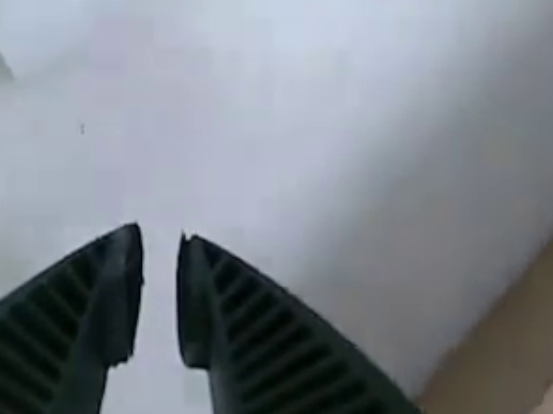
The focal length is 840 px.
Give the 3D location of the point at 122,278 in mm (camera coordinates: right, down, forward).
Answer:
(-23, 11, 126)

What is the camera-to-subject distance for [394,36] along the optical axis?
0.191 meters

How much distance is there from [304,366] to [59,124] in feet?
0.332

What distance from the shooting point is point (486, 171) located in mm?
192

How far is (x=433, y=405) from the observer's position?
18.7cm

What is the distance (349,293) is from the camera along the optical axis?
18.8 cm

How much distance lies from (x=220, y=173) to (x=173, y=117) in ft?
0.054

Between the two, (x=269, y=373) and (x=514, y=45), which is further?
(x=514, y=45)

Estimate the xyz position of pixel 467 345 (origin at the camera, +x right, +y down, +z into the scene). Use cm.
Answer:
(4.1, 3.0, 19.0)

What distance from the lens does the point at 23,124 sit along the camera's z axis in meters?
0.185

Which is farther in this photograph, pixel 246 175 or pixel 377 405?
pixel 246 175

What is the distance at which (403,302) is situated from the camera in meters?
0.189

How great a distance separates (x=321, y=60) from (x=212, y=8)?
2.7 centimetres

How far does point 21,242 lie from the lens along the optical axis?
184 mm

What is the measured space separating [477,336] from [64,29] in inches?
4.48

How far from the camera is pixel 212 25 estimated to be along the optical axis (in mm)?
189

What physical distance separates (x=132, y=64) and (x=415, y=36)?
0.064m

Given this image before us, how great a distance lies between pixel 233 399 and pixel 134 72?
0.103 meters

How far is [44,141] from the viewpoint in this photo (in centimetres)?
18.5

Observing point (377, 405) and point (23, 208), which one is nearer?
point (377, 405)

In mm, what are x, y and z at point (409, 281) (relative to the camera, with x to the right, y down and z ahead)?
(29, 16, 189)
